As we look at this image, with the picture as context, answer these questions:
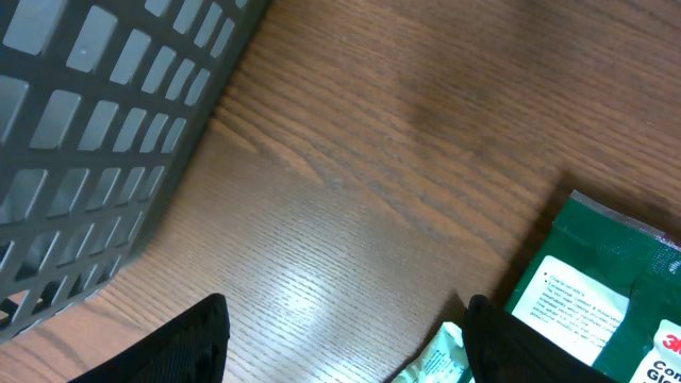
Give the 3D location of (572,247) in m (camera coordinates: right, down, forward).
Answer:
(0.145, 0.035, 0.217)

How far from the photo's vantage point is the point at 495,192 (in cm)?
25.4

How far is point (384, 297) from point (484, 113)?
0.518 ft

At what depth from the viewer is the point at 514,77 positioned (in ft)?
0.82

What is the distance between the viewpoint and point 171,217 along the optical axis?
0.29 metres

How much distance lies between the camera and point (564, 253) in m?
0.22

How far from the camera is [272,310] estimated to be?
11.17 inches

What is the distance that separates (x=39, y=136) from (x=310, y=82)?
177mm

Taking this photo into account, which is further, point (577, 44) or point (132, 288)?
point (132, 288)

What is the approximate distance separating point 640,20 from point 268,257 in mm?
320

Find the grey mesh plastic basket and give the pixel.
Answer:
[96, 128]

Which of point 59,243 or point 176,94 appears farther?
point 176,94

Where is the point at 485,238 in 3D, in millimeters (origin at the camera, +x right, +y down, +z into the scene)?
(106, 35, 256)

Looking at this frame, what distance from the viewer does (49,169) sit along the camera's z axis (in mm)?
151

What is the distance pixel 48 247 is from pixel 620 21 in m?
0.38

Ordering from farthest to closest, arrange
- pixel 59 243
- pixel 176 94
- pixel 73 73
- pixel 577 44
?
1. pixel 577 44
2. pixel 176 94
3. pixel 59 243
4. pixel 73 73

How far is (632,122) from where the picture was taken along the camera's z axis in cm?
23.9

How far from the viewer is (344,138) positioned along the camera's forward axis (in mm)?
270
